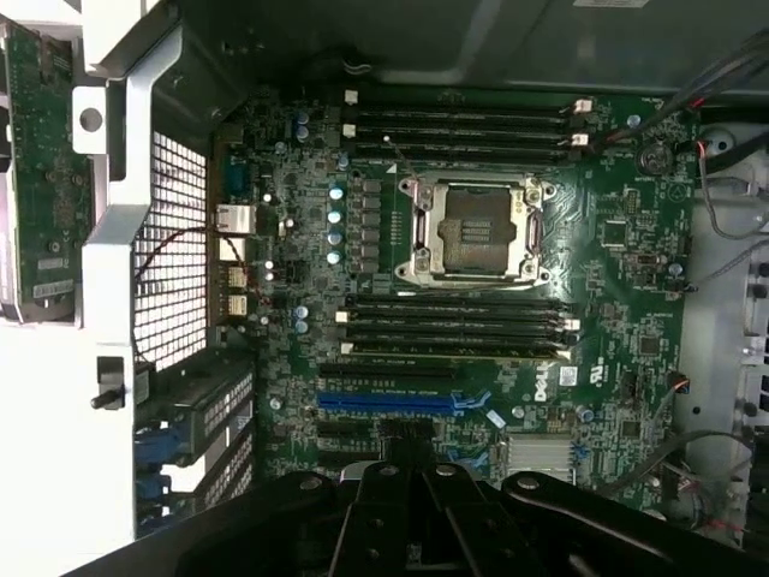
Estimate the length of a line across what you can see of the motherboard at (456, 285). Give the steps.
Real size ≈ 30.6 cm
Opposite edges: (219, 279), (683, 291)
Size in pixels = sqrt((683 - 219)^2 + (291 - 279)^2) = 464 px
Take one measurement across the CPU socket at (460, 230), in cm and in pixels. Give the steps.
Real size ≈ 8.5 cm
Opposite edges: (412, 229), (542, 233)
Size in pixels = sqrt((542 - 412)^2 + (233 - 229)^2) = 130 px
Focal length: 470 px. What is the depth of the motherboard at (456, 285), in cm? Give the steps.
Distance = focal length * real size / size in pixels = 470 * 30.6 / 464 = 31.0 cm
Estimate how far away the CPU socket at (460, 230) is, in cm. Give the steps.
Distance = focal length * real size / size in pixels = 470 * 8.5 / 130 = 30.7 cm
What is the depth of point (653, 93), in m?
0.303
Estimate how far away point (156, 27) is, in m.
0.169
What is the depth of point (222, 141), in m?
0.286
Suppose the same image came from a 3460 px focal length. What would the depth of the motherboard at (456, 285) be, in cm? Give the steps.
Distance = focal length * real size / size in pixels = 3460 * 30.6 / 464 = 228.2 cm
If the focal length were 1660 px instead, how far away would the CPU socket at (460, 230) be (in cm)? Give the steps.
Distance = focal length * real size / size in pixels = 1660 * 8.5 / 130 = 108.5 cm
